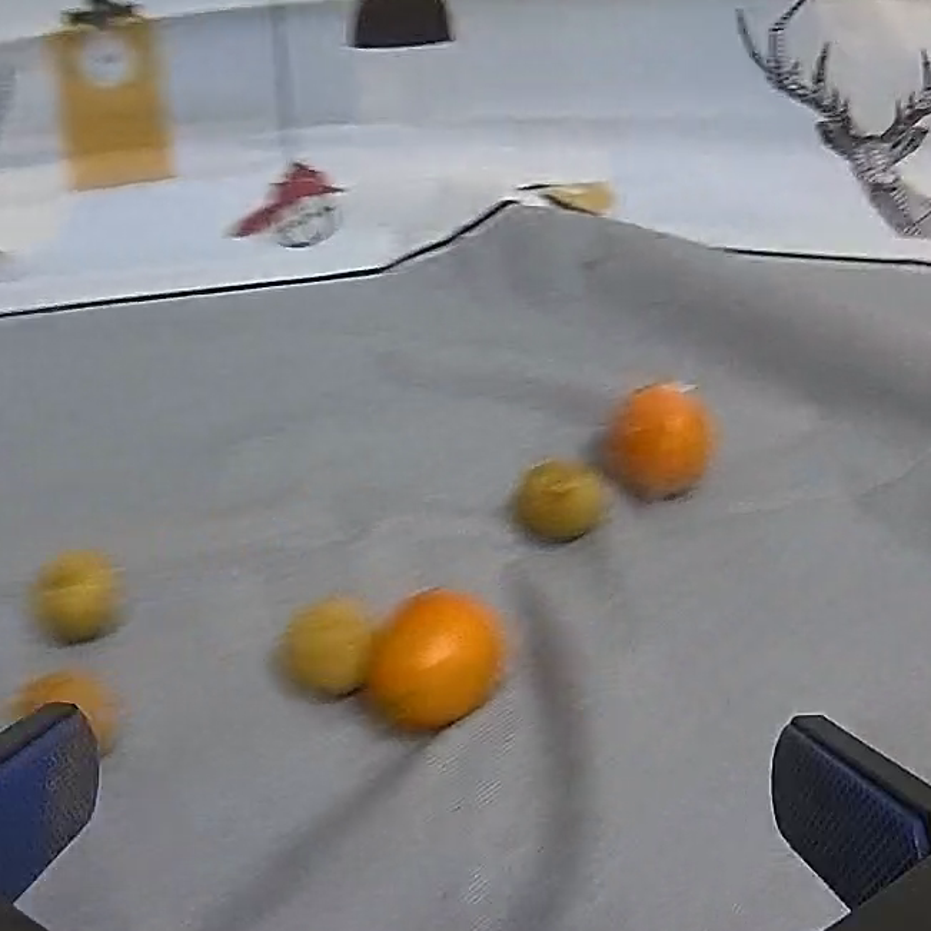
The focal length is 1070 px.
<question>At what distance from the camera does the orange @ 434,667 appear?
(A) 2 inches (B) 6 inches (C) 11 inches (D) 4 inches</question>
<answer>C</answer>
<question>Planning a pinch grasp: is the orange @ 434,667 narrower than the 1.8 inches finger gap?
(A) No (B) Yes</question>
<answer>B</answer>
